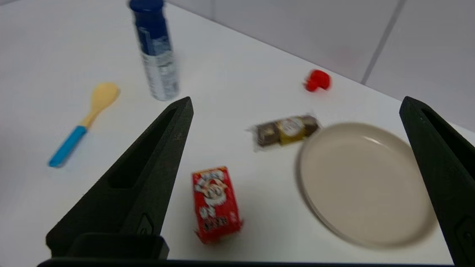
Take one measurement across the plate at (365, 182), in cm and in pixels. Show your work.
Real size: about 19.9 cm
Opposite edges: (339, 123), (383, 248)
Size in the image = sqrt((383 - 339)^2 + (248 - 123)^2) = 133 px
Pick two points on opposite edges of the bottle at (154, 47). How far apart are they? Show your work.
Real size: about 4.6 cm
Opposite edges: (140, 51), (171, 43)
Size in the image = sqrt((171 - 140)^2 + (51 - 43)^2) = 32 px
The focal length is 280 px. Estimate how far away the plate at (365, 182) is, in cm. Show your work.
Distance = focal length * real size / size in the image = 280 * 19.9 / 133 = 41.9 cm
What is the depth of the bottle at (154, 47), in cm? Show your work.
Distance = focal length * real size / size in the image = 280 * 4.6 / 32 = 40.2 cm
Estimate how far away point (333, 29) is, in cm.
56.6
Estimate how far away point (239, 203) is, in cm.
38.6
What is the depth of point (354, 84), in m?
0.61
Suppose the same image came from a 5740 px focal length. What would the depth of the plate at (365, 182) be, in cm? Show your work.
Distance = focal length * real size / size in the image = 5740 * 19.9 / 133 = 858.8 cm
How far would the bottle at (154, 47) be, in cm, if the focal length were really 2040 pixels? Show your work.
Distance = focal length * real size / size in the image = 2040 * 4.6 / 32 = 293.2 cm
